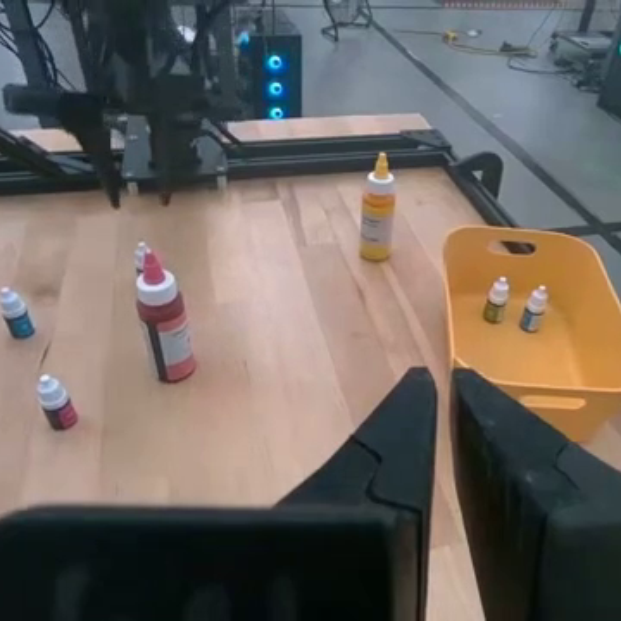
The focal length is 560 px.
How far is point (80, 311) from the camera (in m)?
0.53
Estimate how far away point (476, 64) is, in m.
4.22
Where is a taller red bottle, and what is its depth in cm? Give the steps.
Position in the image: (163, 311)
Edge pixels: (142, 321), (185, 310)
Size in pixels = sqrt((185 - 142)^2 + (321 - 310)^2) = 44 px
True size: about 3.3 cm
Depth = focal length * true size / size in pixels = 560 * 3.3 / 44 = 42.0 cm
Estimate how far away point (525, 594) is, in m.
0.07
